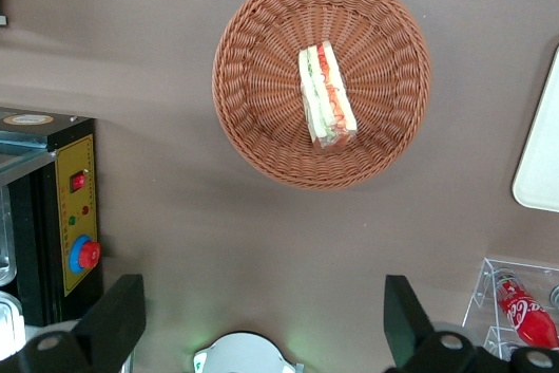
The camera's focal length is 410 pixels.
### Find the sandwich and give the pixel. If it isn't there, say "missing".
(326,97)

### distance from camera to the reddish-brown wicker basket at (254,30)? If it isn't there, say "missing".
The reddish-brown wicker basket at (254,30) sits about 0.563 metres away.

